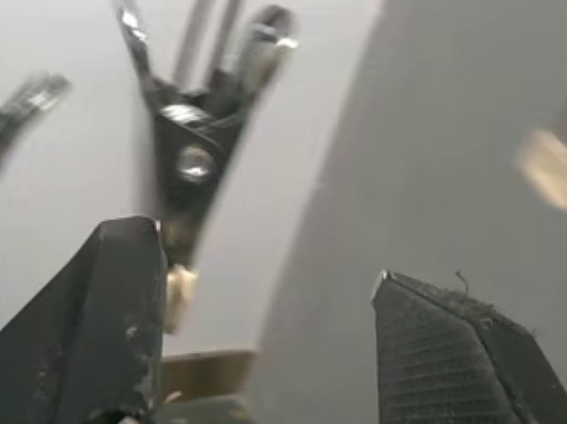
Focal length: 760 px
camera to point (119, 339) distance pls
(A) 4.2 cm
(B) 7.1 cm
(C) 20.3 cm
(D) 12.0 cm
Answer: B
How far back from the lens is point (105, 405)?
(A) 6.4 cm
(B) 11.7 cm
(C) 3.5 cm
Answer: A
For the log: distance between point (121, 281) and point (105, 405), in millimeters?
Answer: 18 mm
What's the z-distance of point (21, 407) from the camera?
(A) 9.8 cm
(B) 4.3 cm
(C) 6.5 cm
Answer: C
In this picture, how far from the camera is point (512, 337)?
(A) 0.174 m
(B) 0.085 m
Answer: B
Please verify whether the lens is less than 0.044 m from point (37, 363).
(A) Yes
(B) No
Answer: B
